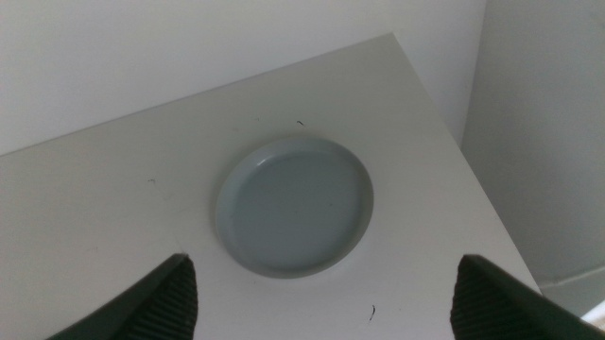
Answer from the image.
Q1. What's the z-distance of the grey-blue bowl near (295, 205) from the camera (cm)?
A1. 50.1 cm

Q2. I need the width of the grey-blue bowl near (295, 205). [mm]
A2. 182 mm

